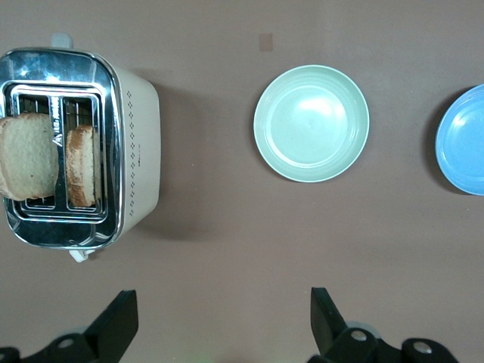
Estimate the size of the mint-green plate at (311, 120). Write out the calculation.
Physical size ≈ 19.9 cm
Opposite edges: (311, 65), (311, 181)
Size in pixels = 181 - 65 = 116 px
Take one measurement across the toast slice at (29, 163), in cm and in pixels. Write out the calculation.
Physical size ≈ 10.1 cm
Opposite edges: (29, 113), (29, 198)
Size in pixels = 198 - 113 = 85 px
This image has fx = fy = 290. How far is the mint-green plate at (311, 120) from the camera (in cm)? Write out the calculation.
Depth = focal length × physical size / size in pixels = 290 × 19.9 / 116 = 49.8 cm
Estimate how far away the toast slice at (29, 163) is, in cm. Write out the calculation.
Depth = focal length × physical size / size in pixels = 290 × 10.1 / 85 = 34.5 cm
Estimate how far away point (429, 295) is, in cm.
58.0
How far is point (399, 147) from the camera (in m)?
0.532
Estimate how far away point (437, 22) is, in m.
0.498
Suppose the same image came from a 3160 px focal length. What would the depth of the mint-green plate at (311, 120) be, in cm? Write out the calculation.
Depth = focal length × physical size / size in pixels = 3160 × 19.9 / 116 = 542.1 cm
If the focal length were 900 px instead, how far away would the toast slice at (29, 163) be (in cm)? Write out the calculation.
Depth = focal length × physical size / size in pixels = 900 × 10.1 / 85 = 106.9 cm
